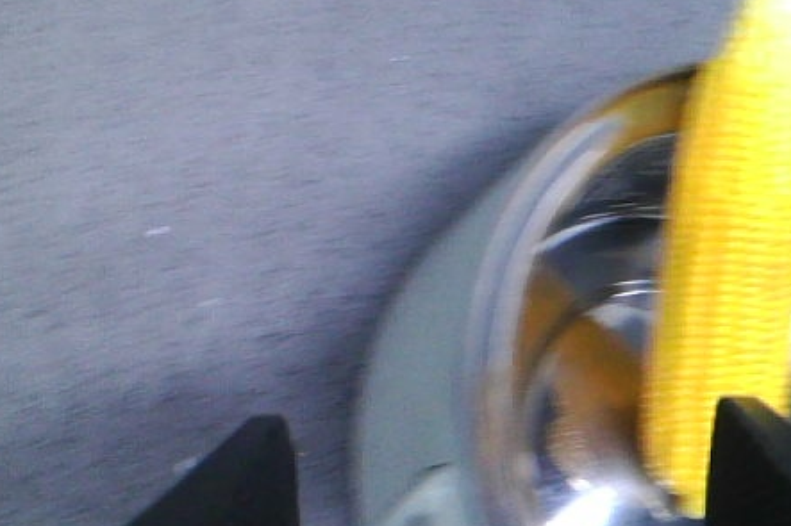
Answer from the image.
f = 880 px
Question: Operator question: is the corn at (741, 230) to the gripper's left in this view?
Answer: no

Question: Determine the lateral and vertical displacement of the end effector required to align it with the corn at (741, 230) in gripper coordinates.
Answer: right by 7.8 cm, then down by 2.5 cm

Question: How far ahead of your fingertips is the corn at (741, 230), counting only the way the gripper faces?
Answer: 15.3 cm

